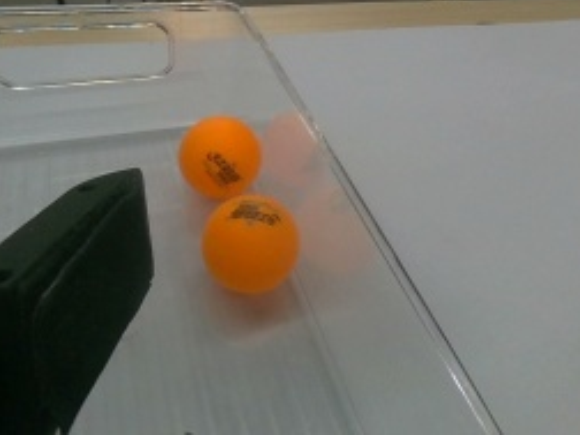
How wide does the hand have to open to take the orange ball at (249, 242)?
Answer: 0.04 m.
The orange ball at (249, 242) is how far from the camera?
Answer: 0.19 m.
